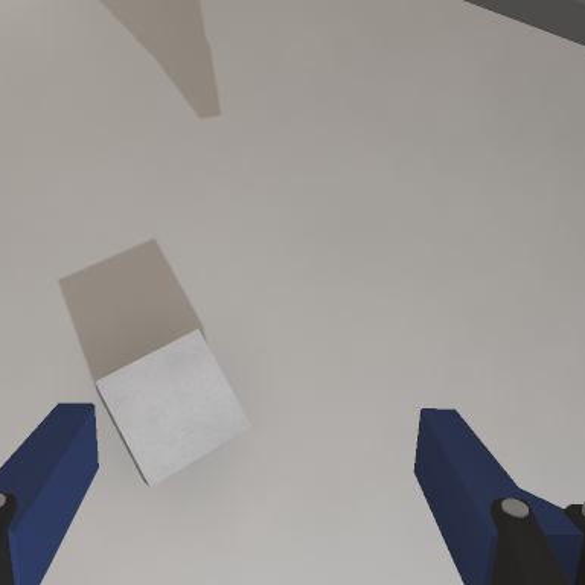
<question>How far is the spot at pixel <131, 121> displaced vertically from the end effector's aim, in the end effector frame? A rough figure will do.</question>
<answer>8 cm up</answer>
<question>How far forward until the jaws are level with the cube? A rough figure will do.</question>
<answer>~7 cm</answer>
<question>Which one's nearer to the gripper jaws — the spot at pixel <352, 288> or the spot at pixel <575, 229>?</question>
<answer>the spot at pixel <352, 288></answer>
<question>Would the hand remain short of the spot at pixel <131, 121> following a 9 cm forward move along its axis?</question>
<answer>yes</answer>
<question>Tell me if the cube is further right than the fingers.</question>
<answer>no</answer>
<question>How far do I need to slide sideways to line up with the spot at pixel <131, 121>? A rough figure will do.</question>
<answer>7 cm to the left</answer>
